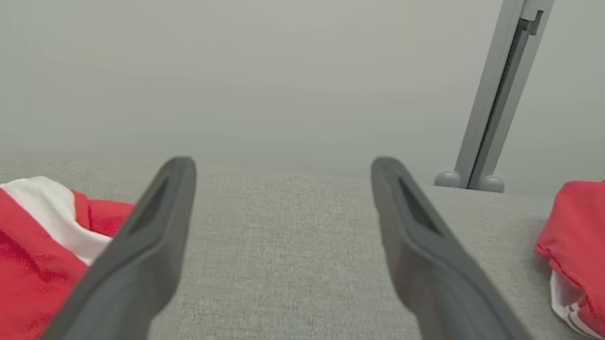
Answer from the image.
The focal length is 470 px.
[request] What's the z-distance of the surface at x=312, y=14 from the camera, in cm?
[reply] About 63.4 cm.
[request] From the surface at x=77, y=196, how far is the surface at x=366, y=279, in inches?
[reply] Around 7.2 in, point to point.
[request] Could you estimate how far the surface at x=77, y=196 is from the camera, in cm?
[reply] About 26.4 cm from the camera.
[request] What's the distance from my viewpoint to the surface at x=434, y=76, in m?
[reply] Roughly 0.672 m.
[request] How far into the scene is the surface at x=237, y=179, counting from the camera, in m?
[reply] The camera is 0.422 m from the surface at x=237, y=179.
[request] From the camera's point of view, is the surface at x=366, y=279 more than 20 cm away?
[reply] yes
